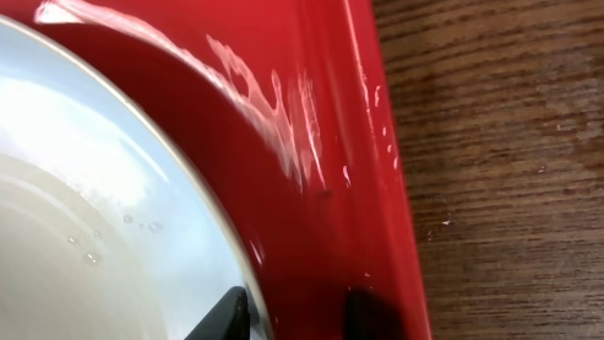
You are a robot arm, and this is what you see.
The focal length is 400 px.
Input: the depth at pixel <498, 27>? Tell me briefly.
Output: The range from the camera to pixel <498, 27> is 8.7 centimeters.
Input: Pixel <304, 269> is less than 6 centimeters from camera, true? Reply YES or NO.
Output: NO
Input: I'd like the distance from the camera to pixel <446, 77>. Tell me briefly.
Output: The depth of pixel <446, 77> is 9.1 centimeters.
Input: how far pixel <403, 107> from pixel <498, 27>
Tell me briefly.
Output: Straight-line distance, pixel <403, 107> to pixel <498, 27>: 2.6 centimeters.
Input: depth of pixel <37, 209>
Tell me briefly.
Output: From the lens, pixel <37, 209> is about 11.0 centimeters away.
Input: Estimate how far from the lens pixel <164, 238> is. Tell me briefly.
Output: In camera coordinates, pixel <164, 238> has a depth of 10.4 centimeters.
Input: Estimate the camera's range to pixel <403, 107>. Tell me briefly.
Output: Relative to the camera, pixel <403, 107> sits at a depth of 9.3 centimeters.
